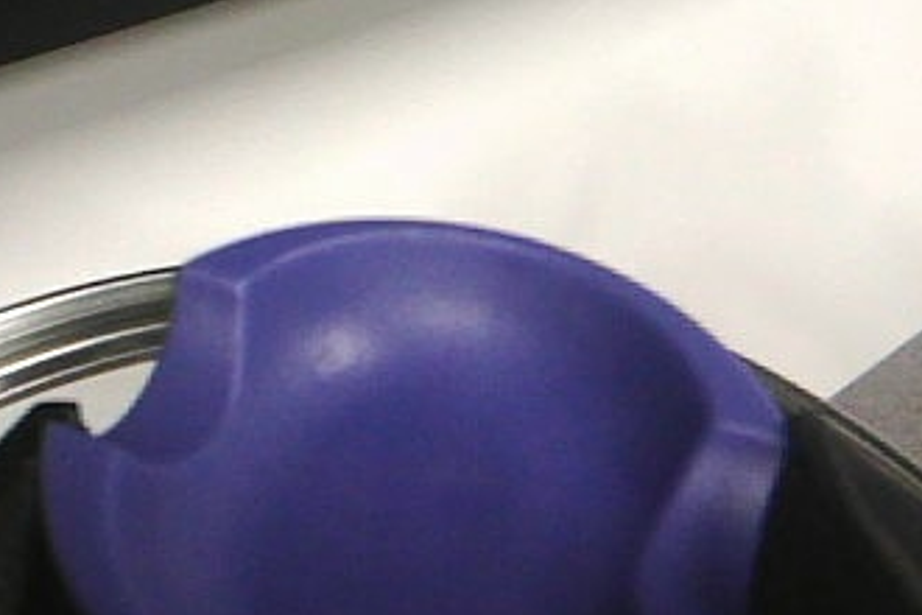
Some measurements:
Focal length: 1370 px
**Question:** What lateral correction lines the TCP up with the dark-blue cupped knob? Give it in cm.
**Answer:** 0.1 cm left.

